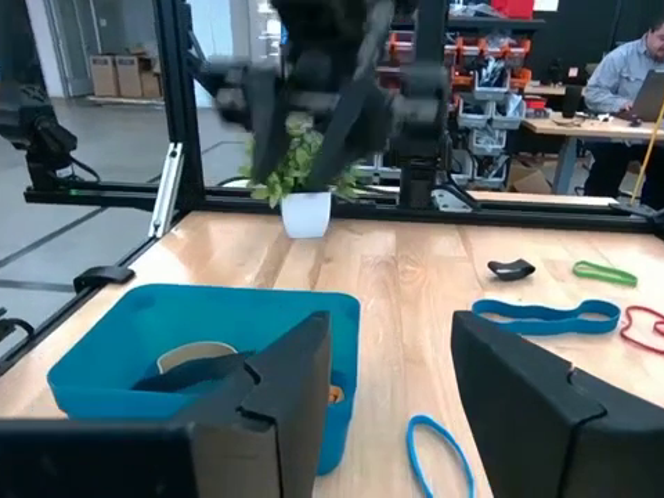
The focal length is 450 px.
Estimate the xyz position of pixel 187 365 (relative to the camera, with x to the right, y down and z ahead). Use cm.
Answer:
(-11.7, 9.5, 36.7)

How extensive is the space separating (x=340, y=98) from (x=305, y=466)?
10.50 inches

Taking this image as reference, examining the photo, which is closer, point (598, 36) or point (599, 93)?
point (599, 93)

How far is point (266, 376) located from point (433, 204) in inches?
25.70

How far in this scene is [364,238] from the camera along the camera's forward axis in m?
0.63

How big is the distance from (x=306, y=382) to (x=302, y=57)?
11.39 inches

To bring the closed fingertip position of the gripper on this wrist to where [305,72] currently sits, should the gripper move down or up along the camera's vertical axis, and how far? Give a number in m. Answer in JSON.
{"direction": "up", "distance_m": 0.143}

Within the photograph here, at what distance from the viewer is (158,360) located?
1.196ft

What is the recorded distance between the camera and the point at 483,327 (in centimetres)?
9.3

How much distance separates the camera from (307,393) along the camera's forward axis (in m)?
0.07

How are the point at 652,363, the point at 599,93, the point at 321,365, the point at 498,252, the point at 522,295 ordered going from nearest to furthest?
the point at 321,365 → the point at 652,363 → the point at 522,295 → the point at 498,252 → the point at 599,93

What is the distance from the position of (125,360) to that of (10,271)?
2.25 metres

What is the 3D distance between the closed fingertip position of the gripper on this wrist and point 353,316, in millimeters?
237

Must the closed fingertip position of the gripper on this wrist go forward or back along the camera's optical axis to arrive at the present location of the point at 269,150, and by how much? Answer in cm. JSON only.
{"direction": "forward", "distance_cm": 20.4}

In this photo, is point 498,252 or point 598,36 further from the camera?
point 598,36

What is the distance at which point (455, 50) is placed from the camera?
199.4cm

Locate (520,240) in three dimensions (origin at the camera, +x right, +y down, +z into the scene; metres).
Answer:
(0.268, -0.013, 0.629)

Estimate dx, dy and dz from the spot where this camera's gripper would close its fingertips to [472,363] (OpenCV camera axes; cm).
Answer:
(1.5, 0.4, -1.7)

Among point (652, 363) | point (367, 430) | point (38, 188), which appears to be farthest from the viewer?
point (38, 188)

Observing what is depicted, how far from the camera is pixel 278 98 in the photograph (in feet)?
1.06

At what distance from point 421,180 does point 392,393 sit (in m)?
0.41

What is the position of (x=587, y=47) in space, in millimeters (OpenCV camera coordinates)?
(2237, -1764, 3845)

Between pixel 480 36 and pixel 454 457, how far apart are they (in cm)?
206.3

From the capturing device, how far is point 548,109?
7.934ft

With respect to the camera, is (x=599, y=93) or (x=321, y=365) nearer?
(x=321, y=365)

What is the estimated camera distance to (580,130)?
6.713ft

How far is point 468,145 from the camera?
216.2 cm
